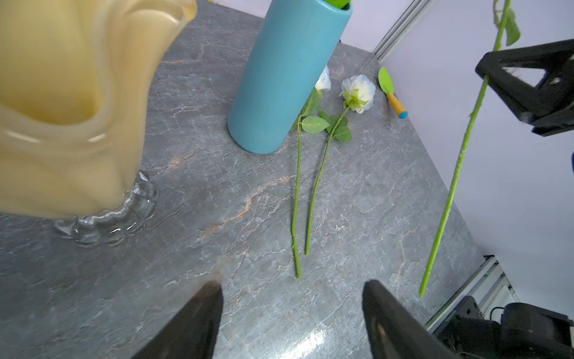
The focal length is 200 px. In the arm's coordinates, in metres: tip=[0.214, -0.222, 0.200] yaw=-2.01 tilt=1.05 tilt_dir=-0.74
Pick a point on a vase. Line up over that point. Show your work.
Vase: at (303, 25)
Going straight down, the gripper lands at: (218, 294)
Error right in the picture: about 0.008 m
Error up in the picture: about 0.202 m
Picture right, in the arm's axes = (cos(yaw), sin(yaw)) = (cos(-2.01), sin(-2.01)) = (-0.425, -0.905)
Picture up, in the arm's axes = (-sin(yaw), cos(yaw)) = (0.905, -0.425)
Move = error right * picture right + error up * picture up = 0.008 * (-0.425, -0.905) + 0.202 * (0.905, -0.425) = (0.179, -0.093) m
Target = tip + move = (0.214, -0.222) + (0.179, -0.093) = (0.393, -0.315) m
Distance to move = sqrt(0.179^2 + (-0.093)^2) = 0.202 m
Lined up already (within 0.02 m)? 0.202 >= 0.02, so no
